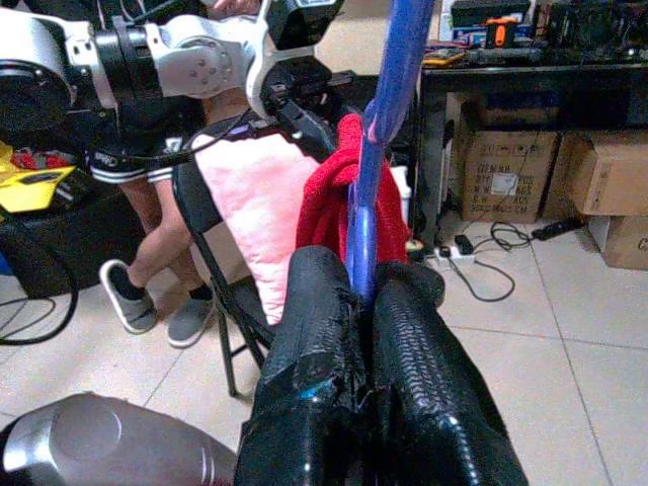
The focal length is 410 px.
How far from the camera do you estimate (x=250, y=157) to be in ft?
2.449

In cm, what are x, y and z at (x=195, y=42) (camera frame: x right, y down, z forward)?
(-9.9, -15.4, 32.2)

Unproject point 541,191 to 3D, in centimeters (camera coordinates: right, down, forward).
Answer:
(73.0, -15.0, 135.2)

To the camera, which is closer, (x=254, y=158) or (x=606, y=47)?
(x=254, y=158)

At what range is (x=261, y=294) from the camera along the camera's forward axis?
2.633ft

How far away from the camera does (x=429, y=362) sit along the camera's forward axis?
61mm

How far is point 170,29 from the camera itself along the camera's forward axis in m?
0.323

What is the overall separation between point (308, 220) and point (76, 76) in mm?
256

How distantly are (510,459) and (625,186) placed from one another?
131.0 centimetres

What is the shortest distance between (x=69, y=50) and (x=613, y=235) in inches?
53.57

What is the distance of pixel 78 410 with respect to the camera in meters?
0.322

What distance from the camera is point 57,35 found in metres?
0.291

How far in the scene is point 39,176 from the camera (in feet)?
4.449

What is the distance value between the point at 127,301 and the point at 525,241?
127.0cm

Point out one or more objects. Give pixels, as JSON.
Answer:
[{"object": "blue hanger", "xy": [391, 92]}]

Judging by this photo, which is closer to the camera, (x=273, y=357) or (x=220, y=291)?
(x=273, y=357)

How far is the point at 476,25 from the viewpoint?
1205mm

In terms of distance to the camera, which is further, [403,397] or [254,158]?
[254,158]
